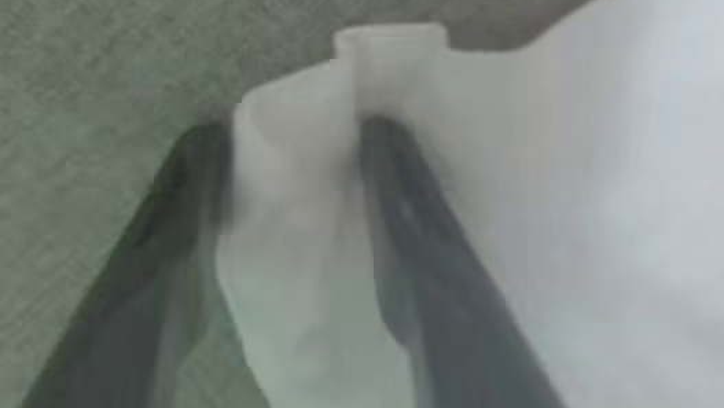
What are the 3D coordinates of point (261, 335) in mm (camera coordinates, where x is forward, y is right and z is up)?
(109, -15, -20)

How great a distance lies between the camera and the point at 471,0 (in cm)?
8.6

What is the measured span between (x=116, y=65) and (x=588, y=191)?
2.65 inches

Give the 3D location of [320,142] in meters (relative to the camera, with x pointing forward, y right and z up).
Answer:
(0.091, -0.005, 0.009)

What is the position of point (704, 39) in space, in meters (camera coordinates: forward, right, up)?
(0.087, 0.045, 0.022)

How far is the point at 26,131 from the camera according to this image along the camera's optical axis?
0.095m

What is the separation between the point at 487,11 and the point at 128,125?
0.052 meters

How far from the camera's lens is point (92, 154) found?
0.096m

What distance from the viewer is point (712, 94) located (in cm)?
9.1

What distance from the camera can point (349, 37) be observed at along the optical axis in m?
0.088

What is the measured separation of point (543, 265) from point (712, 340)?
3.0 cm

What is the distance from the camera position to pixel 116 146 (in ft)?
0.314

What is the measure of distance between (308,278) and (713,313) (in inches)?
2.37

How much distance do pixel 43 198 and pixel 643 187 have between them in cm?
8.7

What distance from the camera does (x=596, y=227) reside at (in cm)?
9.8

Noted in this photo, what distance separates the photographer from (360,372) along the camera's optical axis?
0.360ft

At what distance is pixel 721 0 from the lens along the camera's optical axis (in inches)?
3.33
